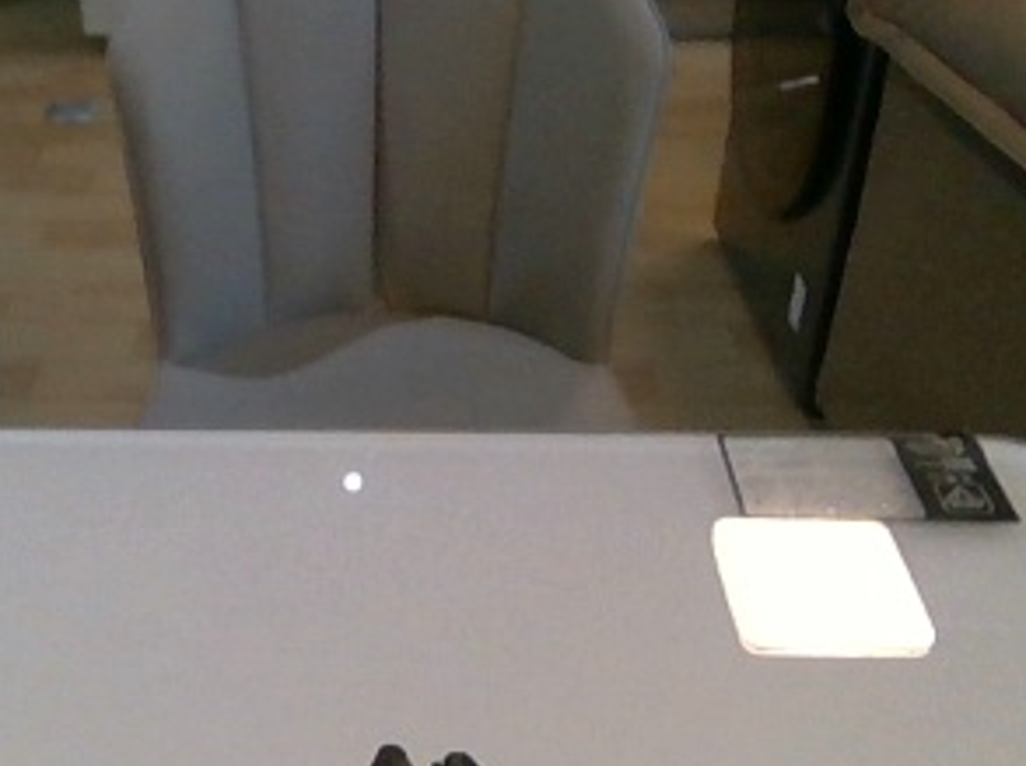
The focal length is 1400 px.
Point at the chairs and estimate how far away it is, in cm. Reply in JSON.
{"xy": [397, 120], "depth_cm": 122.1}
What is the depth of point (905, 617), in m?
0.644
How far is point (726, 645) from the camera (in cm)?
63.0
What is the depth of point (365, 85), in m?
1.216
